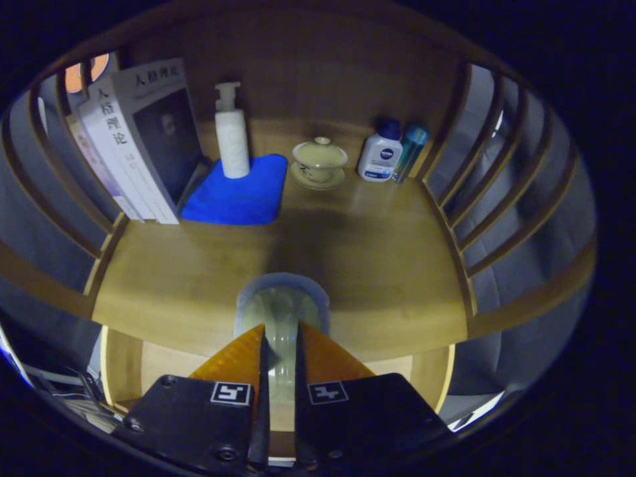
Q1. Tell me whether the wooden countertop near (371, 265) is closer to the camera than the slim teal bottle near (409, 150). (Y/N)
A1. Y

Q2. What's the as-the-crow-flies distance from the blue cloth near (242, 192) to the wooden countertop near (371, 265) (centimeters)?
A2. 21.3

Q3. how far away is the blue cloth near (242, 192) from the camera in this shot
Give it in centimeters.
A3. 29.0

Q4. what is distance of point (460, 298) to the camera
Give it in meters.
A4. 0.247

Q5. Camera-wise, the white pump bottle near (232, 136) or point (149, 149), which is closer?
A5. point (149, 149)

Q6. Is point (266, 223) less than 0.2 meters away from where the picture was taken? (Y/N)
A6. N

